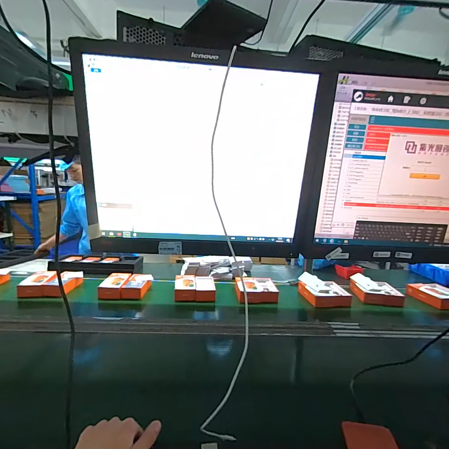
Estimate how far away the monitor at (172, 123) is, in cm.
42.2
